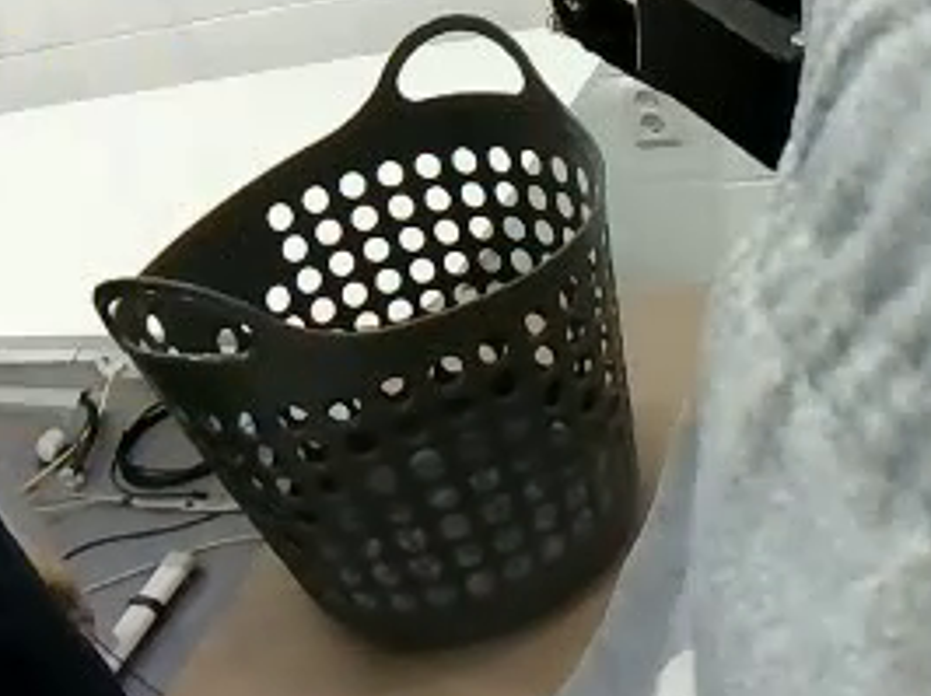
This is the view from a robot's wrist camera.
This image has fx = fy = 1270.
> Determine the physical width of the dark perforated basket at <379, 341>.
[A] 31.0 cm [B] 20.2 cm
B
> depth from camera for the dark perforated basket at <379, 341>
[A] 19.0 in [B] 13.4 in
A
